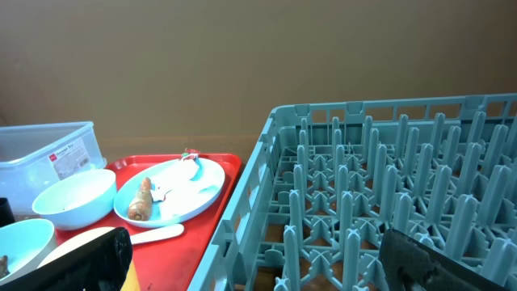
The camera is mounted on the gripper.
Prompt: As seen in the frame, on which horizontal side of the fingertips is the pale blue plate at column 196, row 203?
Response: Left.

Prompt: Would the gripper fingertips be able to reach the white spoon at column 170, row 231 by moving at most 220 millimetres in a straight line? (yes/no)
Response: No.

